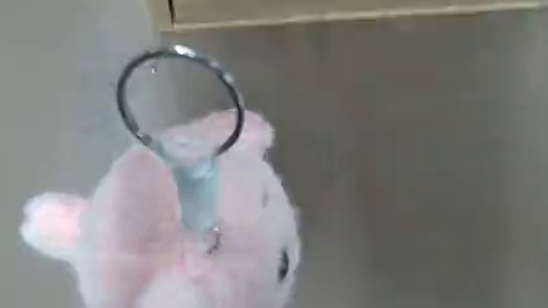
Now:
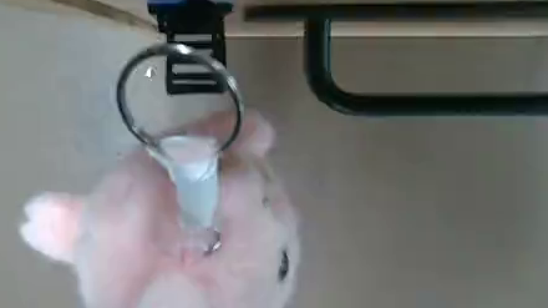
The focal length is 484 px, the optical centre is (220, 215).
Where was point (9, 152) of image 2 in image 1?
[18, 153]
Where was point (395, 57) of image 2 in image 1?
[388, 37]
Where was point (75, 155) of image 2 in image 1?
[84, 151]
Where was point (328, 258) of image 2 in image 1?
[345, 243]
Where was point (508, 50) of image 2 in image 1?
[493, 24]
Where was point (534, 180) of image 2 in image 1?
[539, 148]
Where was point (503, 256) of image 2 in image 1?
[521, 229]
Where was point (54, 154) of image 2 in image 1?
[63, 151]
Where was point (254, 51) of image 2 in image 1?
[254, 39]
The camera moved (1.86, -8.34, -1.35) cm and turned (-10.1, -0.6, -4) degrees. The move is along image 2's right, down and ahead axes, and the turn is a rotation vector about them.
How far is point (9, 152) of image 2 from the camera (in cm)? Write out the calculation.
Same point in image 1: (18, 153)
Lens distortion: small
With the camera's turn undone = (18, 153) rotated by (10.1, 0.6, 4) degrees = (24, 49)
Disparity in y = 49 - 152 = -103 px
Pixels from centre = 49 - 215 = -166 px
Depth = (focal length * move down - pixels from centre * move ahead) / disparity = (484 * (-8.34) - (-166) * (-1.35)) / (-103) = (-4036.56 - 224.1) / (-103) = -4260.66 / (-103) = 41.4 cm
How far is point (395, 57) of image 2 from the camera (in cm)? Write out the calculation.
Same point in image 1: (388, 37)
Lens distortion: small
With the camera's turn undone = (388, 37) rotated by (10.1, 0.6, 4) degrees = (424, -55)
Disparity in y = -55 - 57 = -112 px
Pixels from centre = -55 - 215 = -270 px
Depth = (focal length * move down - pixels from centre * move ahead) / disparity = (484 * (-8.34) - (-270) * (-1.35)) / (-112) = (-4036.56 - 364.5) / (-112) = -4401.06 / (-112) = 39.3 cm
